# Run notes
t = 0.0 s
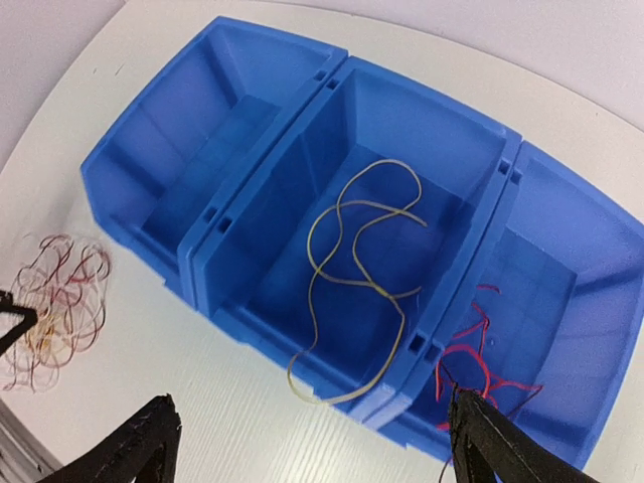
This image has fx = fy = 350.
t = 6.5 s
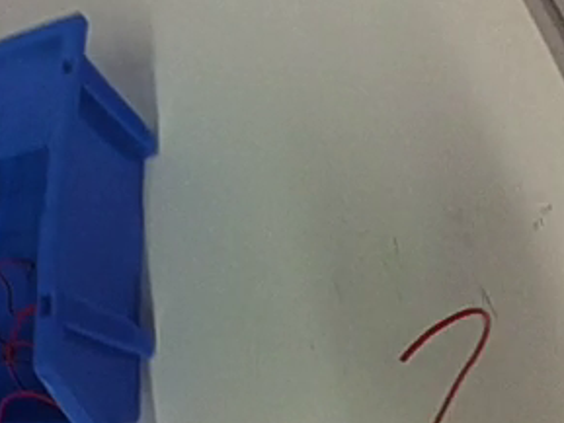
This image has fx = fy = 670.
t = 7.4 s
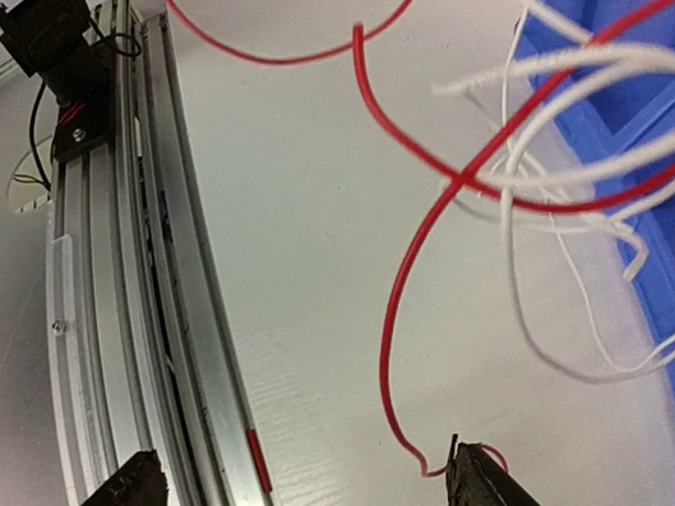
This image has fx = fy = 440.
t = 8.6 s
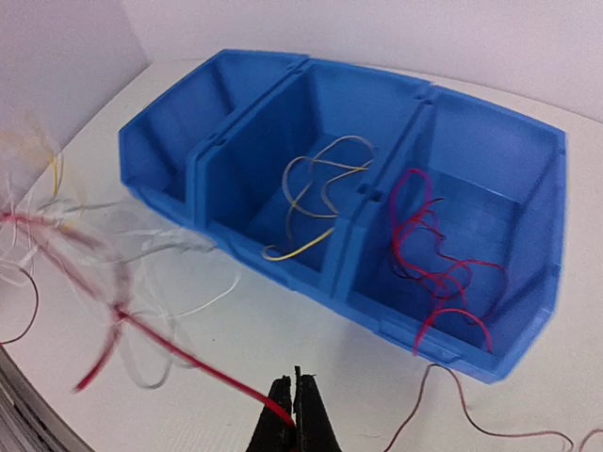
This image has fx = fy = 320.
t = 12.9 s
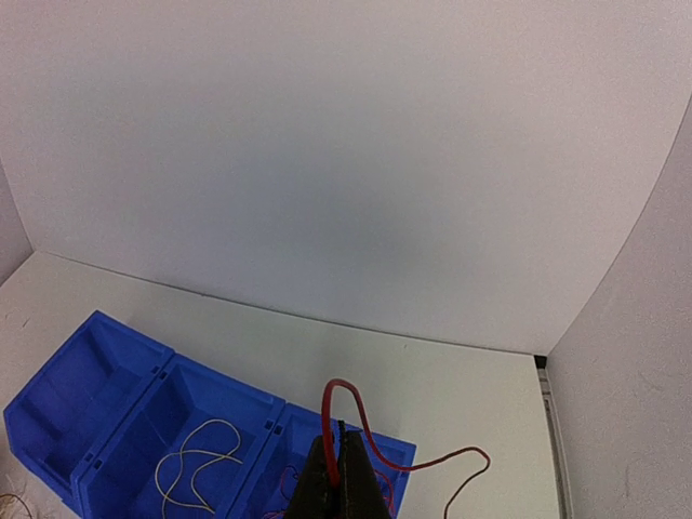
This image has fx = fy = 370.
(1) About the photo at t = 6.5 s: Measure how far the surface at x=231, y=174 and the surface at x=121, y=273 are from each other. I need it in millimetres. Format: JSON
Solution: {"result_mm": 94}
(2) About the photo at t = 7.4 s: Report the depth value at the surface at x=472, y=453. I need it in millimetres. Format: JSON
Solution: {"result_mm": 86}
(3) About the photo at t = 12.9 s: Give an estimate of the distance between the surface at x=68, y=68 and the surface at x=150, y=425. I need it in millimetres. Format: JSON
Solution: {"result_mm": 529}
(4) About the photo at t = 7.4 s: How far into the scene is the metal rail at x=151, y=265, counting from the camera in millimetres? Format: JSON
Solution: {"result_mm": 310}
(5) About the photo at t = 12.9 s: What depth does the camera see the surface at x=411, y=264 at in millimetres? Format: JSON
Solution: {"result_mm": 543}
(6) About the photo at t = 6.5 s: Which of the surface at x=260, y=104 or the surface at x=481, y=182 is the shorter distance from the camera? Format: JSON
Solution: {"result": "surface at x=481, y=182"}
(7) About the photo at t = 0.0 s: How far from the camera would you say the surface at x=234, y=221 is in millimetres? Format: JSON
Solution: {"result_mm": 222}
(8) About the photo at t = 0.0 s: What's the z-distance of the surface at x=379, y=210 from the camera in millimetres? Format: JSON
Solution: {"result_mm": 327}
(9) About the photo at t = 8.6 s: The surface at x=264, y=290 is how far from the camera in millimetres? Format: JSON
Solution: {"result_mm": 321}
